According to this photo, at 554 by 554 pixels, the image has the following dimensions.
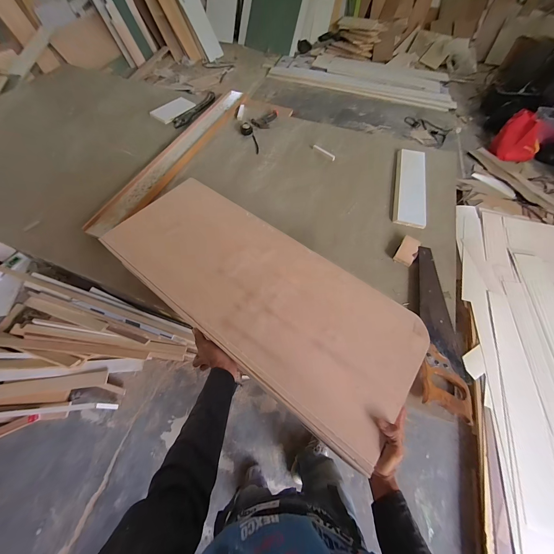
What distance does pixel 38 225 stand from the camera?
87.6 cm

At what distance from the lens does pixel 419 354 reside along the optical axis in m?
0.532

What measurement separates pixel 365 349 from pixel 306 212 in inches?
23.21

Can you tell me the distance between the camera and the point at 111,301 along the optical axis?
56.87 inches

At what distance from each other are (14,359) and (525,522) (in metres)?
2.587

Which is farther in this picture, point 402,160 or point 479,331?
point 479,331

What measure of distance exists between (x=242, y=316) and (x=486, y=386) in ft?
4.947

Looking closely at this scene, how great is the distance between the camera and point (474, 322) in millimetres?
1499

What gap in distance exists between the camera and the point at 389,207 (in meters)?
0.971

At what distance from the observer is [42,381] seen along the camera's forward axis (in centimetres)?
127.5

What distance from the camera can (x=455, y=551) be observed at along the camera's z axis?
1.011 meters

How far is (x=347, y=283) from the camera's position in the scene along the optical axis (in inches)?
24.43

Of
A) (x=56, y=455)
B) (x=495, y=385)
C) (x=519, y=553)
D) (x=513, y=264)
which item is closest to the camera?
(x=519, y=553)

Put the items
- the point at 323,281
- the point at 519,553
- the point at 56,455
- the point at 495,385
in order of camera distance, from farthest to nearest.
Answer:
the point at 495,385 → the point at 56,455 → the point at 519,553 → the point at 323,281

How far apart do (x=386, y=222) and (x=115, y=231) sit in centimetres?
92.9

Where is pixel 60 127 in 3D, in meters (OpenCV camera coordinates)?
(-1.054, -0.728, 1.162)

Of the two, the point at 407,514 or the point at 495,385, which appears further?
the point at 495,385

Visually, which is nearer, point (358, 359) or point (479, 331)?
point (358, 359)

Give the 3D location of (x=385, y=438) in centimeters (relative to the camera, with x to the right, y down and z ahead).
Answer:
(20.2, 30.0, 44.4)

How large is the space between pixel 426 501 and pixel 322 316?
48.33 inches

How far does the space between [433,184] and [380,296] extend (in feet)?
2.474

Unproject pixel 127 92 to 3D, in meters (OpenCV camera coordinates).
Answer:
(-0.769, -0.952, 1.231)

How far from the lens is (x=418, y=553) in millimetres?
365
